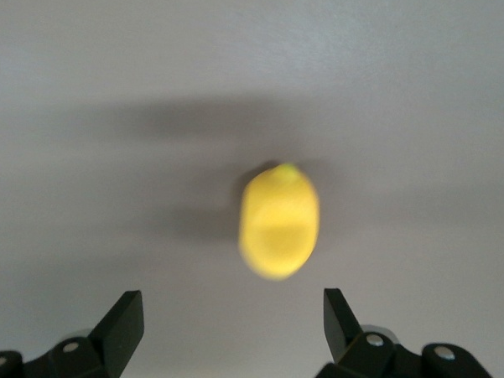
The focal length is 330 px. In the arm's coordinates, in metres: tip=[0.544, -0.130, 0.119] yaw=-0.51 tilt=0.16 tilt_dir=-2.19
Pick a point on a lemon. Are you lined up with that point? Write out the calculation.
Lemon: pixel (278, 221)
Spot straight below the gripper: (240, 227)
Error right in the image ≈ 0.028 m
Error up in the image ≈ 0.008 m
Image right, in the arm's axes = (cos(yaw), sin(yaw)) = (cos(-0.51), sin(-0.51)) = (0.873, -0.488)
Image up, in the arm's axes = (-sin(yaw), cos(yaw)) = (0.488, 0.873)
Move = error right · image right + error up · image up = 0.028 · (0.873, -0.488) + 0.008 · (0.488, 0.873) = (0.028, -0.007) m
New position = tip + move = (0.544, -0.130) + (0.028, -0.007) = (0.572, -0.137) m
Length of the move = √(0.028² + (-0.007)²) = 0.029 m
Lined up (within 0.02 m)? 0.029 ≥ 0.02, so no
